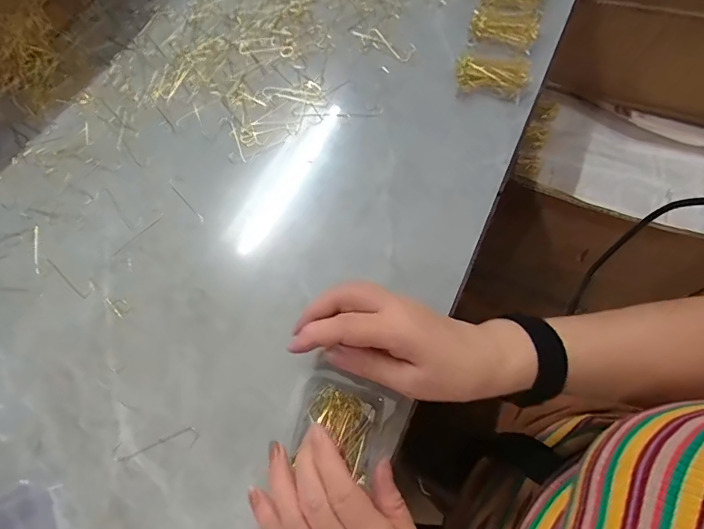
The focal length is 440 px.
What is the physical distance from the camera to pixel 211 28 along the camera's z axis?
0.53 metres

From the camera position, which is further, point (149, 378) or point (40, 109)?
point (40, 109)

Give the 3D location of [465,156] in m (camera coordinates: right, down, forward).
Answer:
(0.112, -0.109, 0.446)

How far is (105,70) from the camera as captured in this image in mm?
495

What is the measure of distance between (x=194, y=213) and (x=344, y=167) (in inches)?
6.03

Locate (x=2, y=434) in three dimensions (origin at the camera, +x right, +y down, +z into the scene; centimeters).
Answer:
(-27.3, 13.2, 32.6)

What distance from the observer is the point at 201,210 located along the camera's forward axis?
0.41 metres

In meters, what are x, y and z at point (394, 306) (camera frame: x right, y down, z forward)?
(0.028, 0.028, 0.301)

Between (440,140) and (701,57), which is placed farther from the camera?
(701,57)

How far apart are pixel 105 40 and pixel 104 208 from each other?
0.26m

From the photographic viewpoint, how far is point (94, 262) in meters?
0.39

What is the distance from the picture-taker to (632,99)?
767 mm

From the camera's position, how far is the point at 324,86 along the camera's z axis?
19.20 inches

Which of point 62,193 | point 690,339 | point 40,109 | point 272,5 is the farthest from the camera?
point 272,5

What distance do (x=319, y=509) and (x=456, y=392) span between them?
112mm

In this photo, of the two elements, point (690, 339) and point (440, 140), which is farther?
point (440, 140)

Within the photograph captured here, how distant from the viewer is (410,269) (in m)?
0.38

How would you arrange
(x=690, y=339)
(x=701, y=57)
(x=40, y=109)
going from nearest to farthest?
(x=690, y=339), (x=40, y=109), (x=701, y=57)

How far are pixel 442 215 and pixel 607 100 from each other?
0.57 metres

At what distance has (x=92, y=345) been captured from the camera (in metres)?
0.36

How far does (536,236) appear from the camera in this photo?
60.6 cm

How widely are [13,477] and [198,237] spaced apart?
23.1 cm

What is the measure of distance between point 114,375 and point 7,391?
87mm
